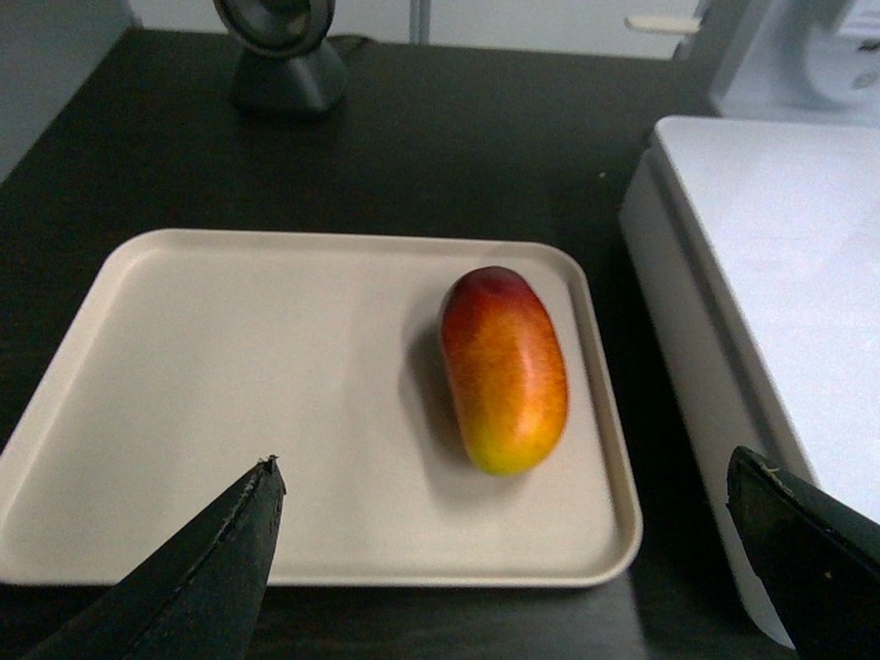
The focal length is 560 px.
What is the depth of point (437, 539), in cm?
25.7
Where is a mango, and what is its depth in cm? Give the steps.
Pixel: (499, 344)
Opposite edges: (449, 382), (561, 355)
Size in the image = sqrt((561 - 449)^2 + (382 - 355)^2) = 115 px
Actual size: about 5.6 cm
Distance = focal length * actual size / size in the image = 560 * 5.6 / 115 = 27.3 cm
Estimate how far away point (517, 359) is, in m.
0.258
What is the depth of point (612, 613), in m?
0.245
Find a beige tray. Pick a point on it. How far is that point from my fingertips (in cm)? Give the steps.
Where the fingertips would meet: at (500, 468), depth: about 10.0 cm
Beige tray: at (217, 351), depth: about 31.8 cm
Forward = object depth - fingertip depth = 31.8 - 10.0 = 21.8 cm
Right of the fingertips: about -14.3 cm
Down from the fingertips: about -1.8 cm
Straight-line distance = sqrt(forward^2 + right^2 + down^2) = sqrt(21.8^2 + (-14.3)^2 + (-1.8)^2) = 26.1 cm
